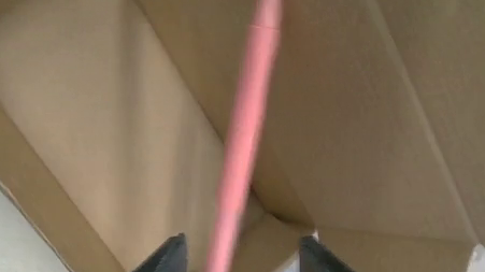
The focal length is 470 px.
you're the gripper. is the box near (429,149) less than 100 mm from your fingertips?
yes
